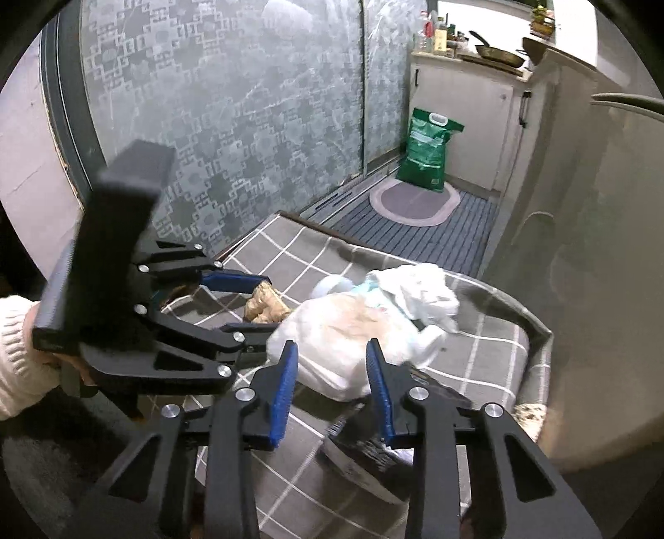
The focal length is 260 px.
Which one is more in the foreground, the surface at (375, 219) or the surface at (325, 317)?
the surface at (325, 317)
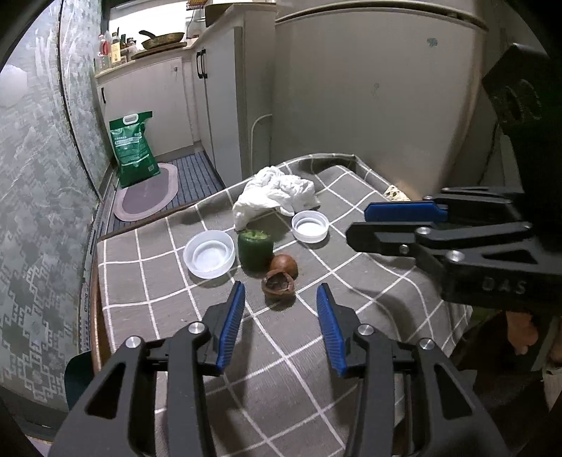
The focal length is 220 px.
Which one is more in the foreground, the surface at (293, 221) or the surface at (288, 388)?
the surface at (288, 388)
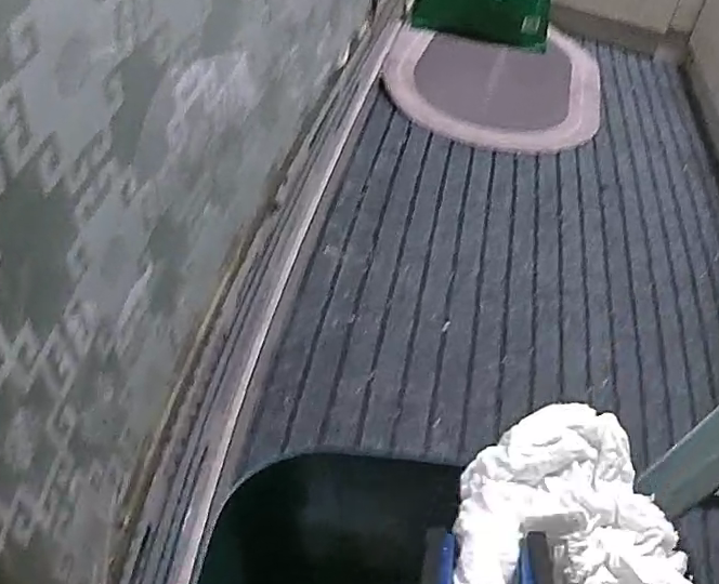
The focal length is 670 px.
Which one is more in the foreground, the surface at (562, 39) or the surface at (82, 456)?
the surface at (82, 456)
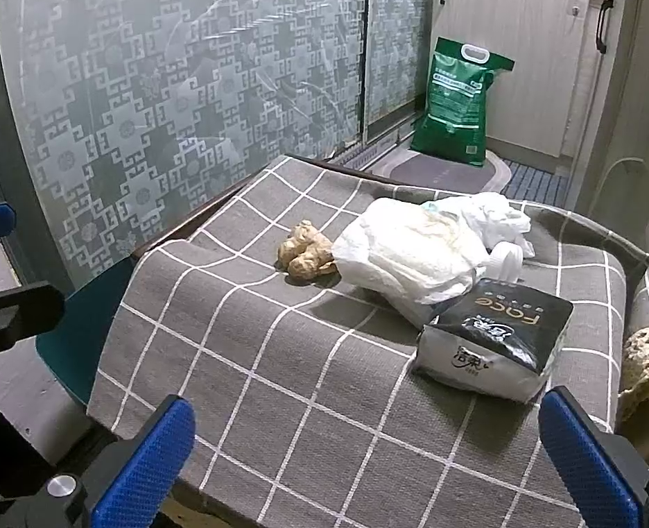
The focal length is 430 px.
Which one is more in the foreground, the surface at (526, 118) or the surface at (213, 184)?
the surface at (213, 184)
